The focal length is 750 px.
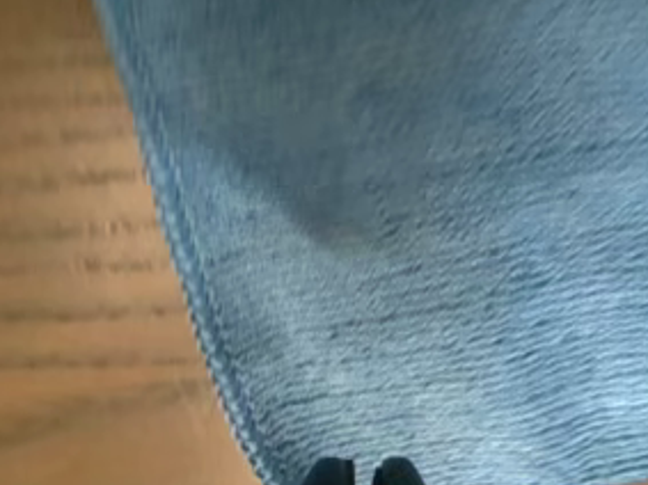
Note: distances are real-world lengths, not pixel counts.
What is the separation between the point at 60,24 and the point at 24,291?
45mm

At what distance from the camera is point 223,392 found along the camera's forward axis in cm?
12.8

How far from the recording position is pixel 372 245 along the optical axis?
0.12 metres

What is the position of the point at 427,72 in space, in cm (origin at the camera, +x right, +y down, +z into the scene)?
(1.4, -2.4, 10.2)

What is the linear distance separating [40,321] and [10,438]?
0.03 m

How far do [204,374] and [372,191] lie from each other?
0.150ft

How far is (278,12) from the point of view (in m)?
0.10

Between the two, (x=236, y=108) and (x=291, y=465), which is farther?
(x=291, y=465)

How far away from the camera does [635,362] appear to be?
0.12 m

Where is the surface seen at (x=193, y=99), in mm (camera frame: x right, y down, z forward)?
(-18, -20, 105)

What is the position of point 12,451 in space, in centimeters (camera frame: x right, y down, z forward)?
(-5.7, 3.9, 14.0)

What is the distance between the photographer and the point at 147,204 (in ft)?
0.38

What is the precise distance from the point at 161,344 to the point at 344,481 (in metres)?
0.05

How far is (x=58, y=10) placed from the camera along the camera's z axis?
102 millimetres

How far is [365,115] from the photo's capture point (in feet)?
0.35

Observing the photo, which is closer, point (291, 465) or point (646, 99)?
point (646, 99)

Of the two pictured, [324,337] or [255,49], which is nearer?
[255,49]

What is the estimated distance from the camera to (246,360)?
0.408 ft

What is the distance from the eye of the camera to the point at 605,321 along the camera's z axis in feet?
0.39

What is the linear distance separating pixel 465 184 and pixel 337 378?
0.131 ft

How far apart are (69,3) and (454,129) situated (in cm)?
5.6
